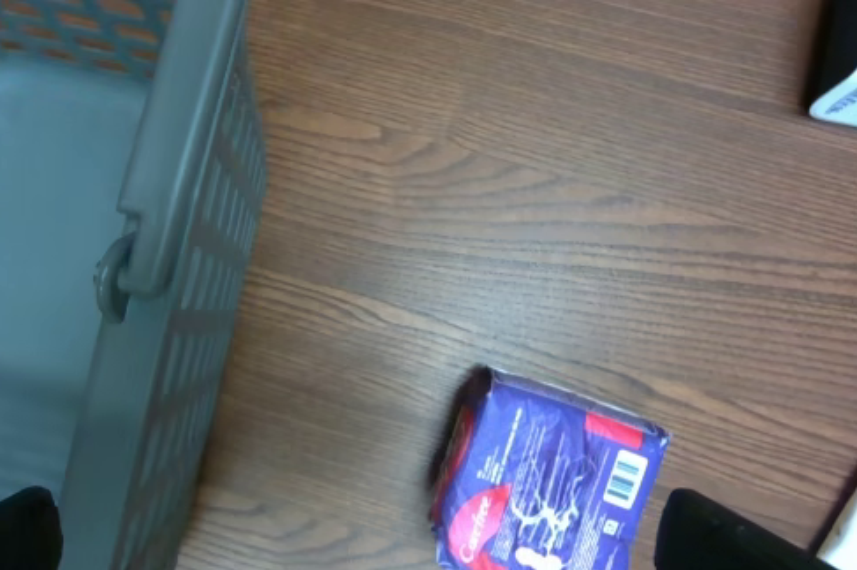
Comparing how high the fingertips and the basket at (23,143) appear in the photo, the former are lower.
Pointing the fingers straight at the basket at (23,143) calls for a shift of 24.0cm to the left and 0.5cm up.
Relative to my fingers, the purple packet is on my right.
